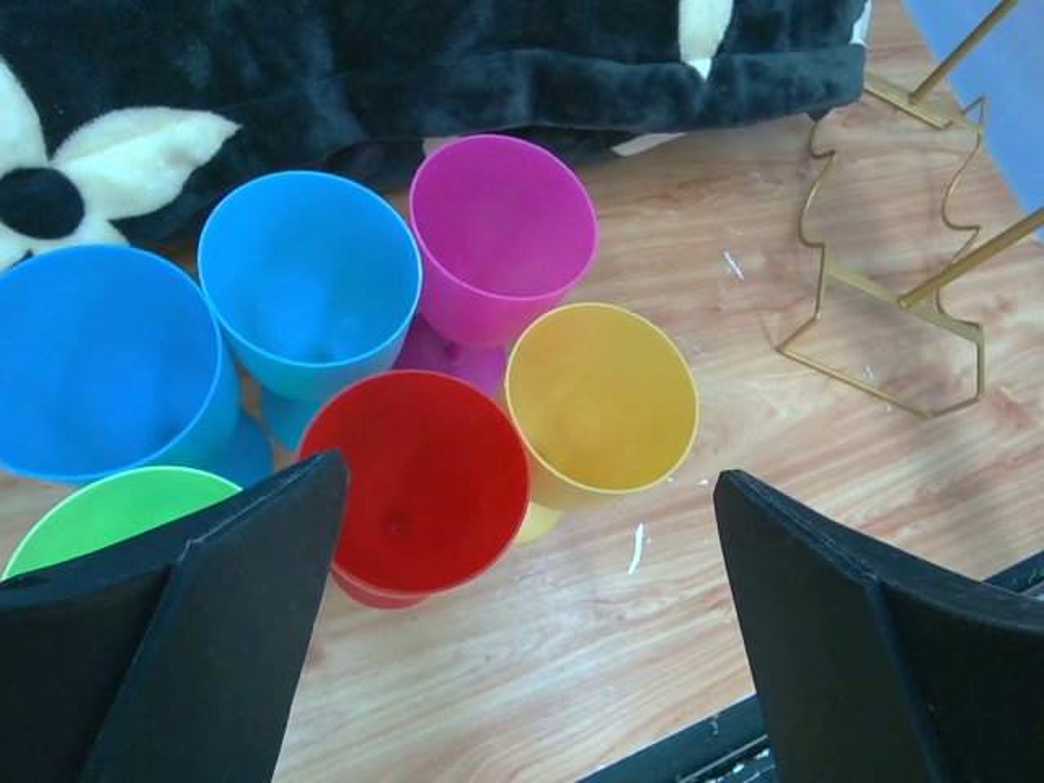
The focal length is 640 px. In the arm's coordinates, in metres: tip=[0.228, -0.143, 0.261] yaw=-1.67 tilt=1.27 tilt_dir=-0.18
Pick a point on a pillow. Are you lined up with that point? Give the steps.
Pillow: at (142, 106)
Where the gripper would land if lowered straight down: (422, 583)
Gap right in the image ≈ -0.148 m
Gap up in the image ≈ 0.171 m
Image right, in the arm's axes = (cos(yaw), sin(yaw)) = (cos(-1.67), sin(-1.67)) = (-0.099, -0.995)
Image up, in the arm's axes = (-sin(yaw), cos(yaw)) = (0.995, -0.099)
Move = gap right × image right + gap up × image up = -0.148 × (-0.099, -0.995) + 0.171 × (0.995, -0.099) = (0.185, 0.130) m
New position = tip + move = (0.228, -0.143) + (0.185, 0.130) = (0.413, -0.013) m
Length of the move = √(0.185² + 0.130²) = 0.226 m
Lined up (within 0.02 m)? 0.226 ≥ 0.02, so no
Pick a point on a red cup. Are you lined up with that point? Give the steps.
Red cup: at (429, 447)
Where the gripper would land if lowered straight down: (422, 583)
Gap right in the image ≈ -0.013 m
Gap up in the image ≈ 0.045 m
Image right, in the arm's axes = (cos(yaw), sin(yaw)) = (cos(-1.67), sin(-1.67)) = (-0.099, -0.995)
Image up, in the arm's axes = (-sin(yaw), cos(yaw)) = (0.995, -0.099)
Move = gap right × image right + gap up × image up = -0.013 × (-0.099, -0.995) + 0.045 × (0.995, -0.099) = (0.046, 0.008) m
New position = tip + move = (0.228, -0.143) + (0.046, 0.008) = (0.274, -0.135) m
Length of the move = √(0.046² + 0.008²) = 0.047 m
Lined up (within 0.02 m)? 0.047 ≥ 0.02, so no
